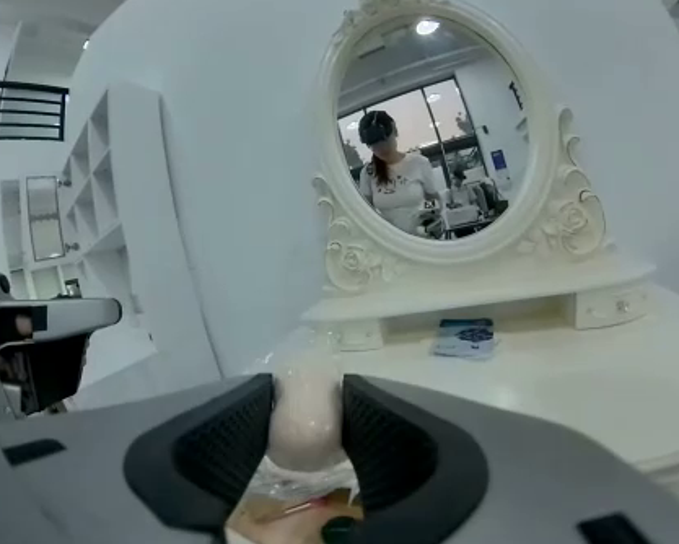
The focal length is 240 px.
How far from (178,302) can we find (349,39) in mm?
1072

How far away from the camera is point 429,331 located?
0.55 meters

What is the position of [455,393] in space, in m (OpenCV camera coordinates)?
(0.176, 0.182, 0.343)

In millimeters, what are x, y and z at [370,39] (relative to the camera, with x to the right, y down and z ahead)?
(99, -583, 478)

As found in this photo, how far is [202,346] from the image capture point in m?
0.96

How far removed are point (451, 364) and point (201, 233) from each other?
3.032 ft

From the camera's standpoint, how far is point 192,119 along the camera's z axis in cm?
75.8

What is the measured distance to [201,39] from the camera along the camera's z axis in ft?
2.15

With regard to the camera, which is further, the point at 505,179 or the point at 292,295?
the point at 292,295

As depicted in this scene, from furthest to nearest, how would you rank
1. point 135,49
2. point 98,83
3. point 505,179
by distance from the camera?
1. point 98,83
2. point 135,49
3. point 505,179

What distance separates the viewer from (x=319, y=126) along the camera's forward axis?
22.18 inches

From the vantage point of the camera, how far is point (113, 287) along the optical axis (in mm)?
1108

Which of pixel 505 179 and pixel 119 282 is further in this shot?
pixel 119 282

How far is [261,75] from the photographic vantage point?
24.10 inches

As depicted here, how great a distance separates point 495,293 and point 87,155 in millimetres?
1962

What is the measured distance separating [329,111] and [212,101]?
0.51 metres

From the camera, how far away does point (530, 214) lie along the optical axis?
0.45 meters

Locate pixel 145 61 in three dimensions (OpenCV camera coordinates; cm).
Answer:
(-100.9, -113.6, 80.0)

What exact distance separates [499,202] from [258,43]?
856 mm

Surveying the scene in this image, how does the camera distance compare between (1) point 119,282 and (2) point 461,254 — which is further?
(1) point 119,282

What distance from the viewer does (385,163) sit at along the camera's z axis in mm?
566

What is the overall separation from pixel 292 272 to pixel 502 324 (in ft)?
1.85

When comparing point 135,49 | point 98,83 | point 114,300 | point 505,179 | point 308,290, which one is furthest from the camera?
point 98,83
